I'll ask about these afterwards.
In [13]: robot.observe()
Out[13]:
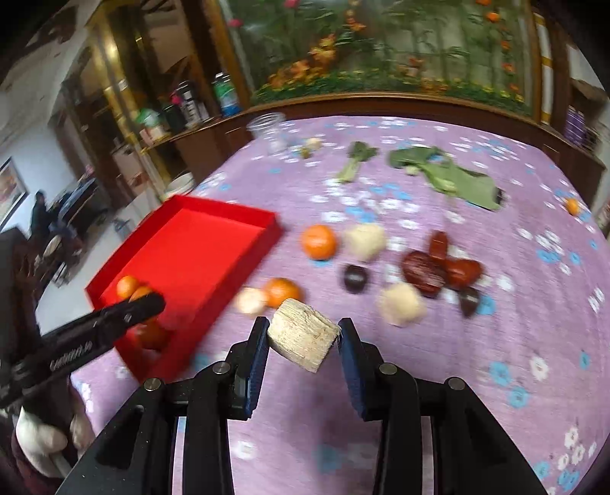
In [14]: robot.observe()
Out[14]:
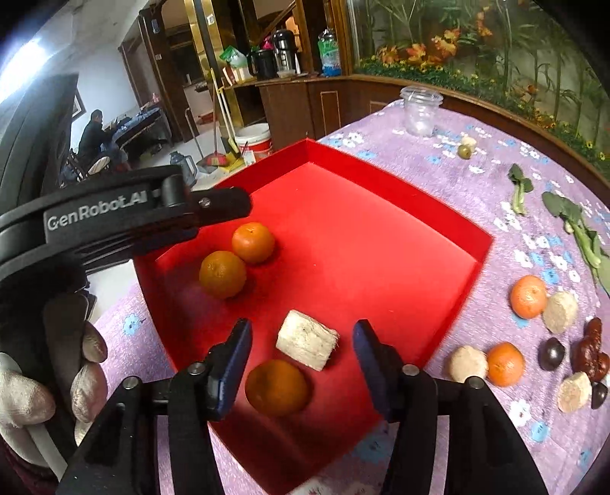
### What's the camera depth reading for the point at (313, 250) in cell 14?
Around 19.5 cm.

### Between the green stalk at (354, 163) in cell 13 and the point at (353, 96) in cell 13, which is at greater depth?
The point at (353, 96) in cell 13.

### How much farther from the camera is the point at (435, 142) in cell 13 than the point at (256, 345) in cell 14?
24.4 cm.

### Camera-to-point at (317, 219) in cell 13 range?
Around 29.3 cm.

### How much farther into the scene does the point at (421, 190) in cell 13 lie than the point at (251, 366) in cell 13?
Around 21.4 cm.

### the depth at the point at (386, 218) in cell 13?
Around 26.8 cm.

